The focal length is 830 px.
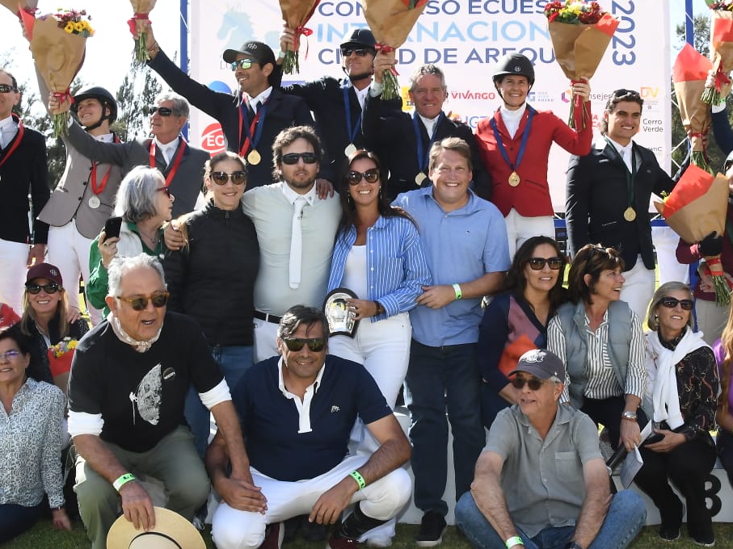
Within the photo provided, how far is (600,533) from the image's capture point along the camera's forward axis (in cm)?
352

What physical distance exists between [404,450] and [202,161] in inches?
108

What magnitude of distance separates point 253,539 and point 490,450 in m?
1.16

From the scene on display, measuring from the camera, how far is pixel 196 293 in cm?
443

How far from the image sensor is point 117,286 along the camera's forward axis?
379cm

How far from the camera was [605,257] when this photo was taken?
4.42 m

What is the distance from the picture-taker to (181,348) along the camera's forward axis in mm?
3981

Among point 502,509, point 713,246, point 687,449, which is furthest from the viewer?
point 713,246

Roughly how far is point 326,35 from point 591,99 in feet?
11.2

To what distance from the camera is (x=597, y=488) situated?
11.7ft

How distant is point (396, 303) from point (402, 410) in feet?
3.59

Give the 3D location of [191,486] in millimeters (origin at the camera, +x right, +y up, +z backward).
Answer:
(-819, -992, -3984)

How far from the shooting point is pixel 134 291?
12.3 feet

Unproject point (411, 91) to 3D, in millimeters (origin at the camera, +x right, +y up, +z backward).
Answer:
(292, 1180, -5292)

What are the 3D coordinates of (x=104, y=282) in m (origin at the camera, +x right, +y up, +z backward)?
(-1.40, -0.04, -4.54)

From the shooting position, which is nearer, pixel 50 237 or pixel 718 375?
pixel 718 375

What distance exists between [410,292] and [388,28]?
1771 millimetres

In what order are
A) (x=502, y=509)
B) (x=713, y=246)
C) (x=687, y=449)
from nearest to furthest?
(x=502, y=509)
(x=687, y=449)
(x=713, y=246)

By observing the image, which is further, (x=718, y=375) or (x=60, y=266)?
(x=60, y=266)

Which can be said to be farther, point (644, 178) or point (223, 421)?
point (644, 178)

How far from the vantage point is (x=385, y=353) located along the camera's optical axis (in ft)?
14.5

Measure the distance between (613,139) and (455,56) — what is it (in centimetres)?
508

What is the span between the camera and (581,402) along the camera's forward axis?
4539mm
